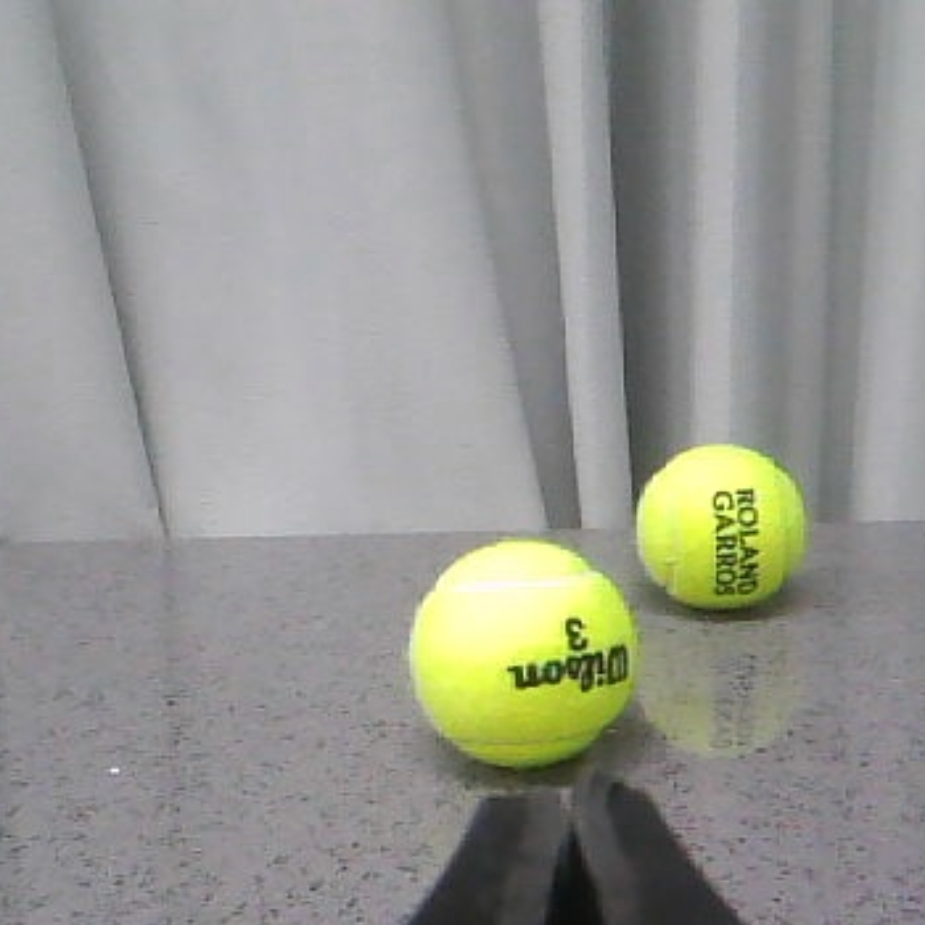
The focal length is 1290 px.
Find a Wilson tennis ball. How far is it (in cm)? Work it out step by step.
Location: (521, 646)
Edges: (440, 734), (599, 575)
Size in the image = sqrt((599 - 440)^2 + (734 - 575)^2) = 225 px
Physical size: about 6.6 cm
Distance = focal length * physical size / size in the image = 1290 * 6.6 / 225 = 37.8 cm
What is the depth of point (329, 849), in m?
0.353
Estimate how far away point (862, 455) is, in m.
0.664
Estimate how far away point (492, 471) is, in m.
0.660
